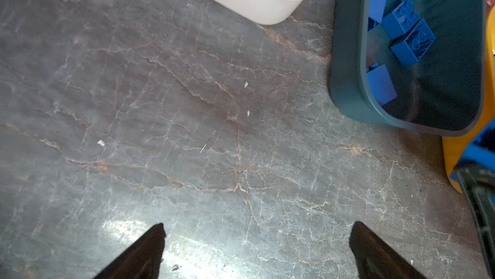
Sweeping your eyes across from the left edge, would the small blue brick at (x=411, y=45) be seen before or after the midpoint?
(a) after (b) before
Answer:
(a) after
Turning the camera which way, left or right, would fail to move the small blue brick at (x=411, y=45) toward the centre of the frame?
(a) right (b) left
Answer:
(b) left
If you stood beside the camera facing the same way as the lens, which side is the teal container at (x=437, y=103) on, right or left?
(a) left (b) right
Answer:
(b) right
